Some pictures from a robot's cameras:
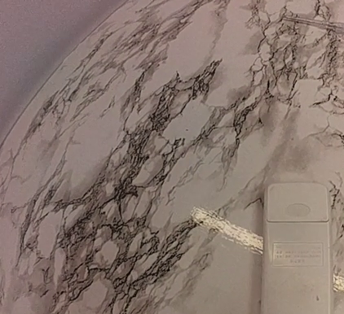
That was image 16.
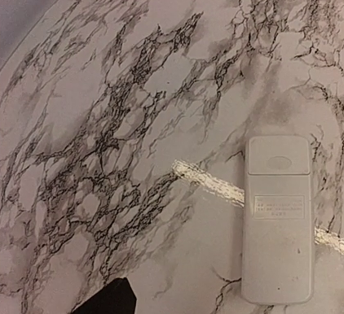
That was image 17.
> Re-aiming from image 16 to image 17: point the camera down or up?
down
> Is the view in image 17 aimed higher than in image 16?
no
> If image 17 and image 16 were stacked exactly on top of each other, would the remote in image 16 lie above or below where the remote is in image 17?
below
